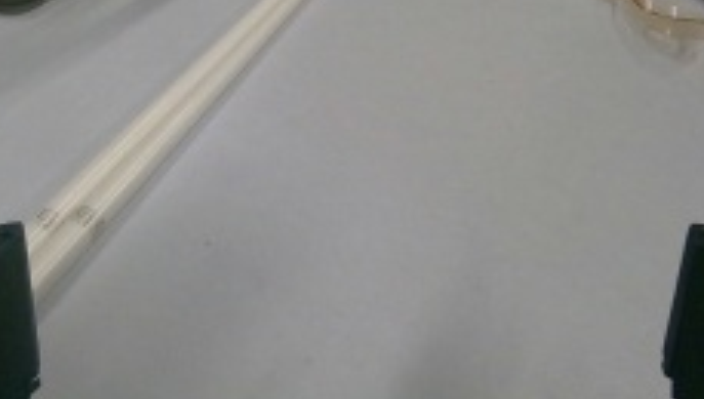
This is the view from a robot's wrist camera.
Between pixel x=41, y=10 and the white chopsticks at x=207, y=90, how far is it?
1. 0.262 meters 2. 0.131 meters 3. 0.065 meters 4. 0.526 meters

3

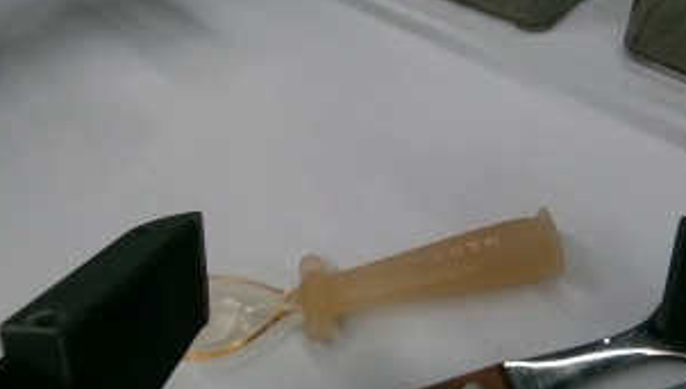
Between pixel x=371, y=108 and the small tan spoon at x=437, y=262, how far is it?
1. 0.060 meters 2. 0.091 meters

2

